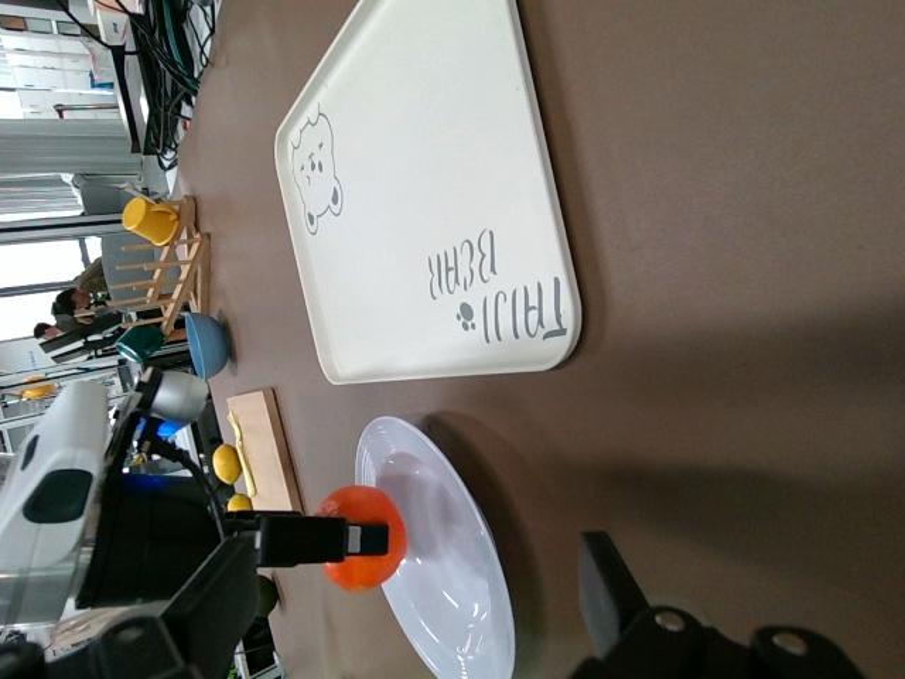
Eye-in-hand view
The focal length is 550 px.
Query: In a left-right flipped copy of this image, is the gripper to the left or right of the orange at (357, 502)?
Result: Left
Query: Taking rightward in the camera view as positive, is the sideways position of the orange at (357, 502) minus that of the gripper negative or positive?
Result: Negative
